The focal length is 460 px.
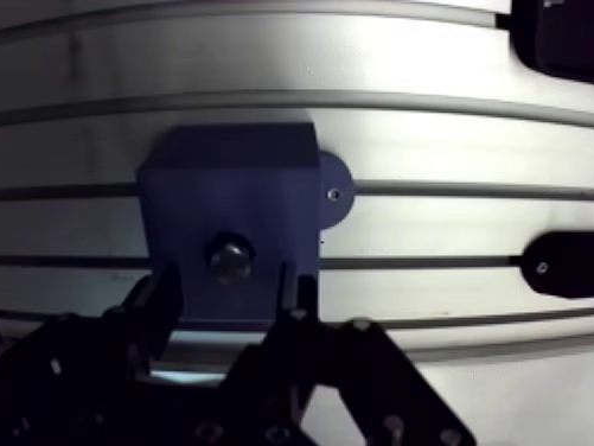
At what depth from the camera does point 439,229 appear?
265 millimetres

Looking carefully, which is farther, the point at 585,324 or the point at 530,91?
the point at 585,324

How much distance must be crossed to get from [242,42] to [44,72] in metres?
0.115

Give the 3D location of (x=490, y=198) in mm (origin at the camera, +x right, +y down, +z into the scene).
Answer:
(116, -15, 257)

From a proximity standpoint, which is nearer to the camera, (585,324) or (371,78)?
(371,78)

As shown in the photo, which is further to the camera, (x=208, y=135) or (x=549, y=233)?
(x=549, y=233)

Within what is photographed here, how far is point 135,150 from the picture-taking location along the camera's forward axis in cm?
24.2

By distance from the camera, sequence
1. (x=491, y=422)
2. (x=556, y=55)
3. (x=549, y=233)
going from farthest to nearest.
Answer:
(x=491, y=422) > (x=549, y=233) > (x=556, y=55)

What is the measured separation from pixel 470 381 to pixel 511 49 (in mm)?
237

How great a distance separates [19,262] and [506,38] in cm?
34.1

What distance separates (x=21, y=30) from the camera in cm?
21.0

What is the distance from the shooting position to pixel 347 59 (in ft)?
0.724

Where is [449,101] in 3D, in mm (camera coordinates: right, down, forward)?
(84, -68, 236)

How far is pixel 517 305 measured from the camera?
0.293m

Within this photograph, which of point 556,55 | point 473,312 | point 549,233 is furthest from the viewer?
point 473,312

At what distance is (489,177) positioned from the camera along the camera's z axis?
0.250m

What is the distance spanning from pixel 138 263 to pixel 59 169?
7.9 cm

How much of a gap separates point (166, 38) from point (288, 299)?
0.149 metres

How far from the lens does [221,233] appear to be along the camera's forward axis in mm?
186

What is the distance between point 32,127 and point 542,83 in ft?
0.975

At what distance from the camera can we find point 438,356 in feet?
1.006

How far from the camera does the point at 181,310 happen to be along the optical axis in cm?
19.8

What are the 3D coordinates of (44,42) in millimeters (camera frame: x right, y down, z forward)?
(-141, -101, 210)
